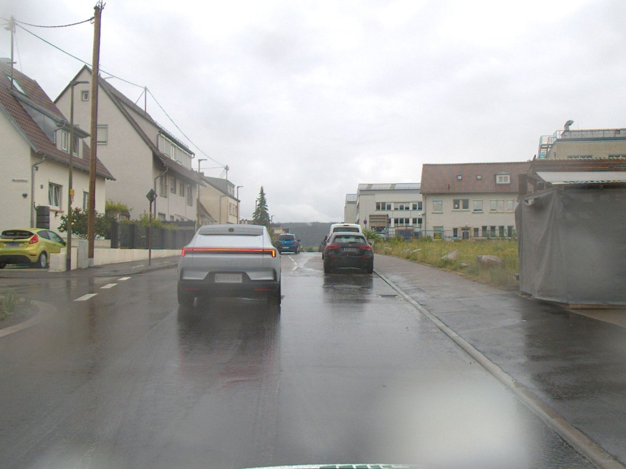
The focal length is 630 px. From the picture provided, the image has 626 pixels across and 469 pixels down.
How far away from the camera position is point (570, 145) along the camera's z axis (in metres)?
74.5

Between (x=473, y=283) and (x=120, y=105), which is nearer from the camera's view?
(x=473, y=283)

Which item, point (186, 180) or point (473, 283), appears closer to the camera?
point (473, 283)

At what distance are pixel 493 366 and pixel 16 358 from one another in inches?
1018

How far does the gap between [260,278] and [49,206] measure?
71.7 feet

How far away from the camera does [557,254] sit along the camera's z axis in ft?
36.6

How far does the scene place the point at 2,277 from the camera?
2306 cm

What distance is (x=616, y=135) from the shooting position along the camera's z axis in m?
75.9

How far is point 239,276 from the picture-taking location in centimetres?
1125

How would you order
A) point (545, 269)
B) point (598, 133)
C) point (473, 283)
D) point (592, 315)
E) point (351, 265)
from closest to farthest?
point (592, 315)
point (545, 269)
point (473, 283)
point (351, 265)
point (598, 133)

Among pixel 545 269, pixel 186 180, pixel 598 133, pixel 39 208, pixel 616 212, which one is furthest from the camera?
pixel 598 133

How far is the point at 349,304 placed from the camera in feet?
73.7

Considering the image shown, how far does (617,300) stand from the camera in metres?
10.6

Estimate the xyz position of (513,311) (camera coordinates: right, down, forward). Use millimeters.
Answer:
(3483, 1276, 10852)

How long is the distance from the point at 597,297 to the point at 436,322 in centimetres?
280

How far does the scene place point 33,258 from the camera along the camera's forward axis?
23.3 meters

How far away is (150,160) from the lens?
4604cm

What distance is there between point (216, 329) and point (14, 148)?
21.0 m

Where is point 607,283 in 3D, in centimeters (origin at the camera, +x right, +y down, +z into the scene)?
(503, 80, 1061)

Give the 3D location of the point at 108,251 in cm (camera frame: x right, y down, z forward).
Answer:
(-830, 65, 2600)

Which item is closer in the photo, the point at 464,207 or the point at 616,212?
the point at 616,212

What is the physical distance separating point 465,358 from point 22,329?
6.58 m

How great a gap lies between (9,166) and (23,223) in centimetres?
245
